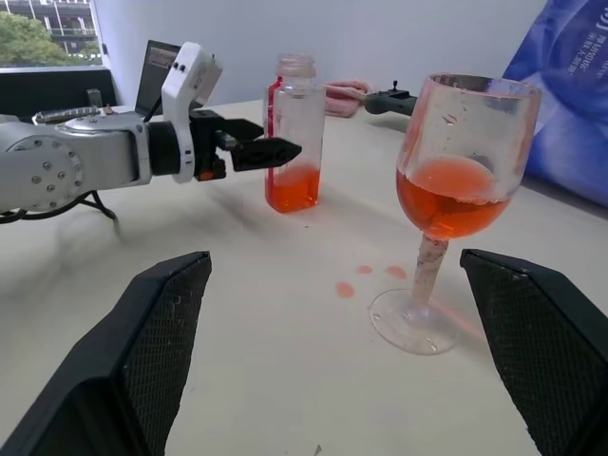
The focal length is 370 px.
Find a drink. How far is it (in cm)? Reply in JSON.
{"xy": [446, 199], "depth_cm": 21.5}
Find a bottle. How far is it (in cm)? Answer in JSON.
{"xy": [294, 111], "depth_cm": 36.2}
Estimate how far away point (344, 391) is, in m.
0.232
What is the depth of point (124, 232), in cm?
37.4
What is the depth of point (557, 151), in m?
0.474
